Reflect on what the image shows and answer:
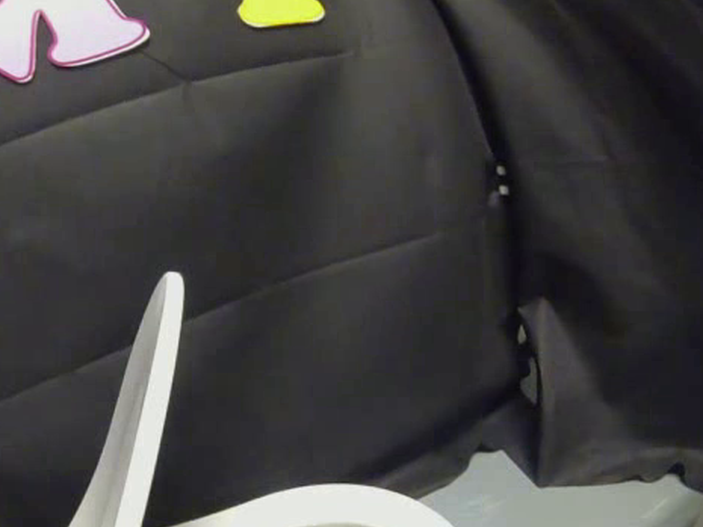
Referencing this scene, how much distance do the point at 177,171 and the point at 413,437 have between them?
74.1 centimetres

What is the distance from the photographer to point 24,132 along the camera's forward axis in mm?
573

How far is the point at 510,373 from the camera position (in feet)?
3.677

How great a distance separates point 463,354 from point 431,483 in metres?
0.326

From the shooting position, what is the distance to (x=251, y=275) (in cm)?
75.4

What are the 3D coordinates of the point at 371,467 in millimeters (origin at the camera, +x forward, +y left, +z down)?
(936, -64, 460)

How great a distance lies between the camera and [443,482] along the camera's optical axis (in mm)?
993

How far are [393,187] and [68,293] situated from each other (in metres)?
0.570

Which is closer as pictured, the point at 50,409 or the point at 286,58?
the point at 50,409

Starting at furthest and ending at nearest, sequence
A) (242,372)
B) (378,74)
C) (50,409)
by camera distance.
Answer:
1. (378,74)
2. (242,372)
3. (50,409)

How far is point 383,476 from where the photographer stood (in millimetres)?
959

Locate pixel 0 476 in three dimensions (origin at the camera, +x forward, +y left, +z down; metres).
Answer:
(0.564, 0.535, 0.382)

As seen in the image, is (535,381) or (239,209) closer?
(239,209)

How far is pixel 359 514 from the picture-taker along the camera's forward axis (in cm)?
47.5

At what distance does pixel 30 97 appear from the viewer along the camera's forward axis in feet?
1.877

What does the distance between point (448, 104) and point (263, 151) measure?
39.5cm

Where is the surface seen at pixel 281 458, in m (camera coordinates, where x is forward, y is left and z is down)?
(0.816, 0.108, 0.394)

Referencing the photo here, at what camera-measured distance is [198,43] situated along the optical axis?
0.688 metres

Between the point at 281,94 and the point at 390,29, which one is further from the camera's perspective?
the point at 390,29

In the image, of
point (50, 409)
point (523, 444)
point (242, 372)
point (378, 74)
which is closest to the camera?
point (50, 409)

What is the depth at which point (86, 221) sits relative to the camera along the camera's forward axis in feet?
2.058

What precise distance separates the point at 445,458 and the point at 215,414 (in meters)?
0.572

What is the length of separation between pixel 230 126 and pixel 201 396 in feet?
1.599
